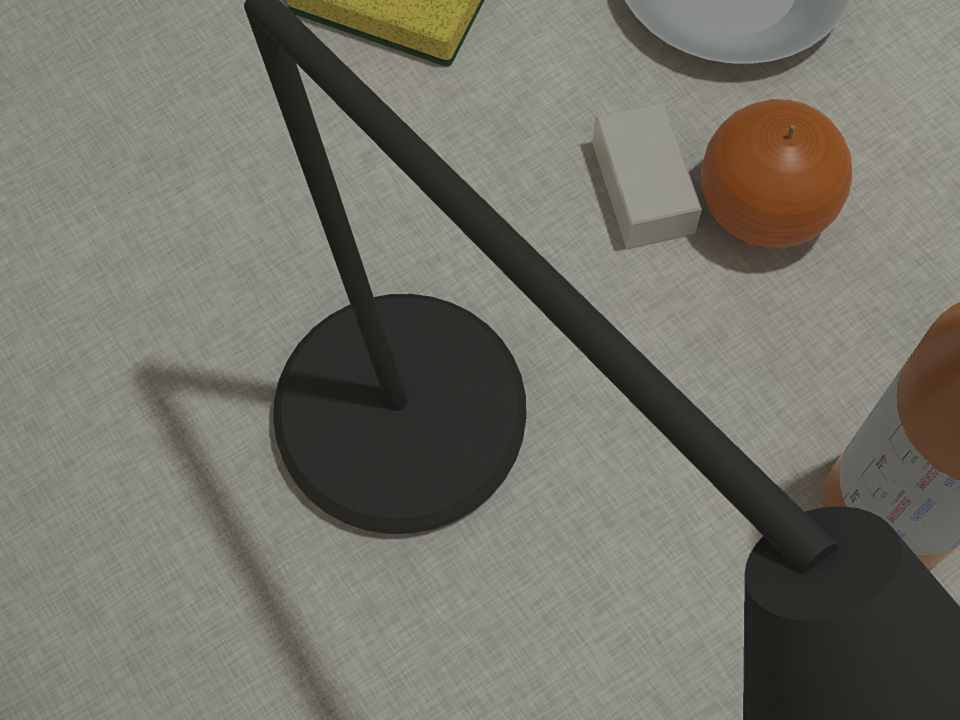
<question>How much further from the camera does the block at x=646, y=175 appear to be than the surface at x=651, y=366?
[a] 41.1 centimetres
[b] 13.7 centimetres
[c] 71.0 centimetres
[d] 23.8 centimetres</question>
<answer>[a] 41.1 centimetres</answer>
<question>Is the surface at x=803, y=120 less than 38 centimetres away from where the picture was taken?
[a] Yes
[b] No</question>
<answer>[b] No</answer>
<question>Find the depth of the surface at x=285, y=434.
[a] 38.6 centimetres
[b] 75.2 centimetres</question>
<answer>[b] 75.2 centimetres</answer>
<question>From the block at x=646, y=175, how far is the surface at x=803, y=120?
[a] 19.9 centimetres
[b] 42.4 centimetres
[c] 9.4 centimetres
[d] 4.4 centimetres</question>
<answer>[c] 9.4 centimetres</answer>
